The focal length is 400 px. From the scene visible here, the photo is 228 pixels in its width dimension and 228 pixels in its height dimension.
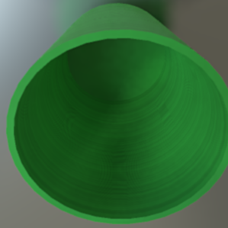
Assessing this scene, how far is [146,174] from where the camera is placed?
0.20 m

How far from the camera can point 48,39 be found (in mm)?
228

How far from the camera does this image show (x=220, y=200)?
0.952 feet

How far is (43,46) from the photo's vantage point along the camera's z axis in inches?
9.06

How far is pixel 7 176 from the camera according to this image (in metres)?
0.28

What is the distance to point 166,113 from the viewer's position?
21.4 centimetres

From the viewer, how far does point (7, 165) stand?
0.27m

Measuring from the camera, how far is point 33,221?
30.0cm

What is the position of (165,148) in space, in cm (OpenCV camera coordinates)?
(2.5, 1.7, 20.0)

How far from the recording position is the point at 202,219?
299 millimetres

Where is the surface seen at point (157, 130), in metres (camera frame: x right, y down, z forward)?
(0.023, 0.009, 0.212)
